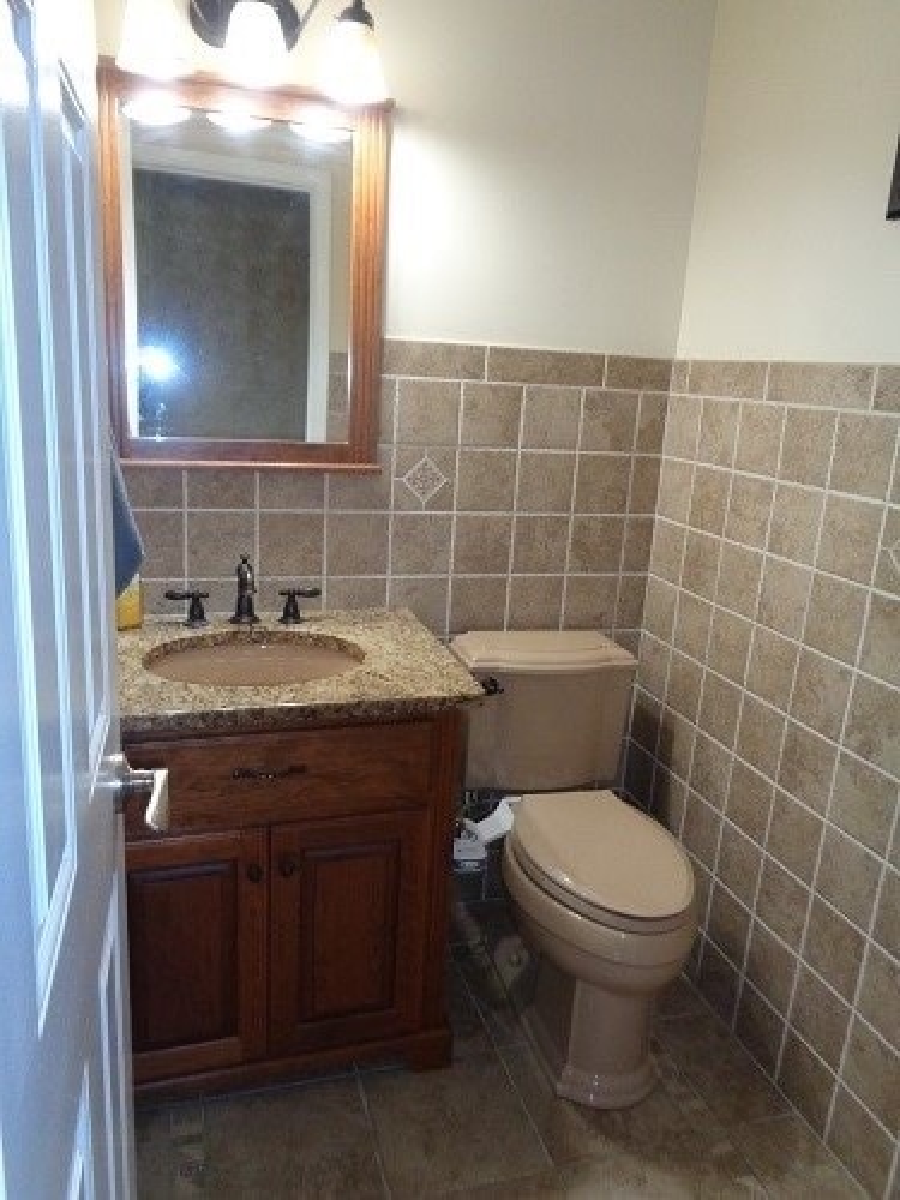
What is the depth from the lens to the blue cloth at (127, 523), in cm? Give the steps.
Edges: (114, 449), (119, 596)
Real span across the view ~ 22.1 cm
Apparent span = sqrt((119 - 114)**2 + (596 - 449)**2) = 147 px
Focal length ~ 860 px
Distance from the camera = focal length * real span / apparent span = 860 * 22.1 / 147 = 129.3 cm
